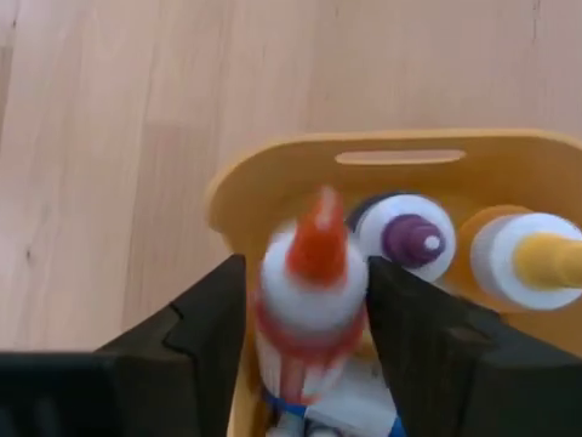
How far do the fingertips need to slide left or right to match up with the yellow tray located at x=240, y=182, in cm? A rough figure will do. Spell it out.

Two centimetres left.

In the image from the wrist camera, what shift lines the gripper up on the red-tipped food coloring bottle located at x=311, y=273, in cm? A rough figure will do. Spell it out.

Zero centimetres right, one centimetre up.

How far should I advance the hand so its fingertips are level with the yellow tray located at x=240, y=182, in cm? A rough figure will do. Spell it out.

Five centimetres.

